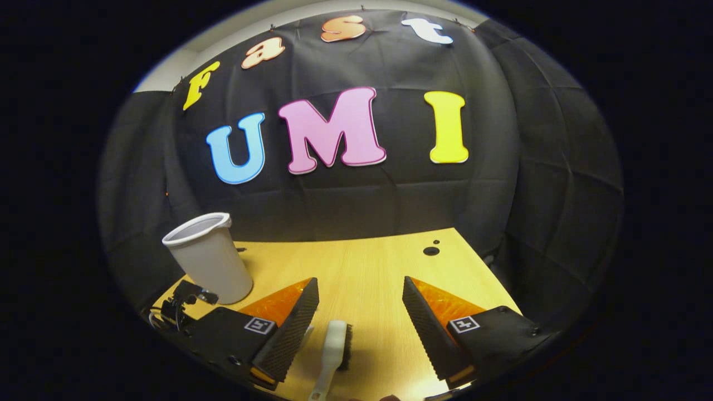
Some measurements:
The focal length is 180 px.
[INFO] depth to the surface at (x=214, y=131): 22 inches
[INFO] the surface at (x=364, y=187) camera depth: 25 inches
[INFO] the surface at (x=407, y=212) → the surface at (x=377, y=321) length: 18 inches
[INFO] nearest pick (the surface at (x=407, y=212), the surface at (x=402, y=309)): The surface at (x=402, y=309)
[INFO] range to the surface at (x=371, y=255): 23 inches
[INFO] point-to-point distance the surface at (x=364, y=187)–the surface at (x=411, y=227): 10 inches
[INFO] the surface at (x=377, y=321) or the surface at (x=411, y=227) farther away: The surface at (x=411, y=227)
